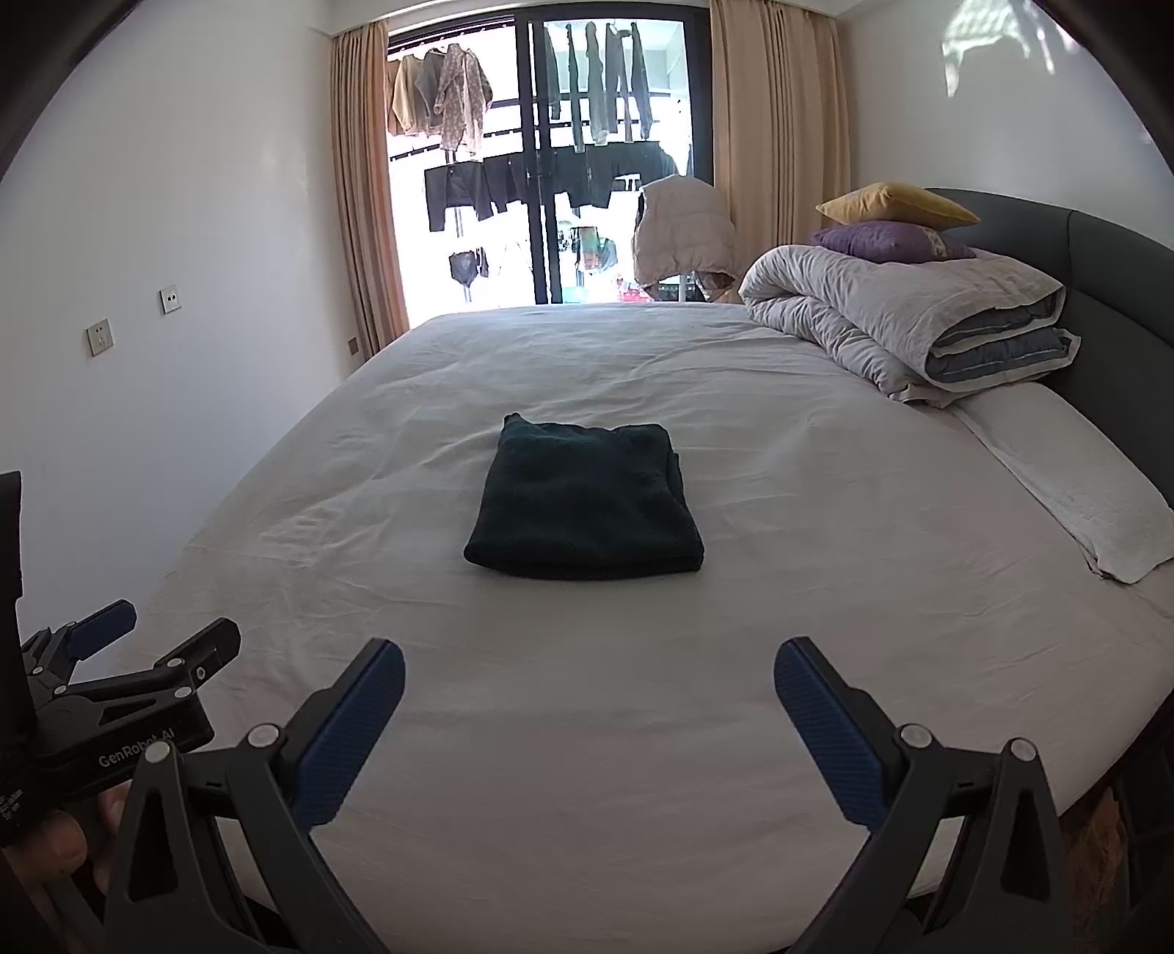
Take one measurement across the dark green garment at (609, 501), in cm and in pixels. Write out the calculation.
Physical size ≈ 23.3 cm
Edges: (484, 492), (687, 508)
Size in the image = √((687 - 484)² + (508 - 492)²) = 204 px
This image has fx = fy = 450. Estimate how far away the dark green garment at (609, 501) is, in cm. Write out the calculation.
Distance from the camera = focal length × physical size / size in the image = 450 × 23.3 / 204 = 51.4 cm
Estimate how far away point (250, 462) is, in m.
1.471
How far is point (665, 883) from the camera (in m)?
0.214
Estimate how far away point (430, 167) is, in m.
2.895
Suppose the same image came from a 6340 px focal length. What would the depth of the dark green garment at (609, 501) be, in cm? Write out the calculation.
Distance from the camera = focal length × physical size / size in the image = 6340 × 23.3 / 204 = 724.1 cm
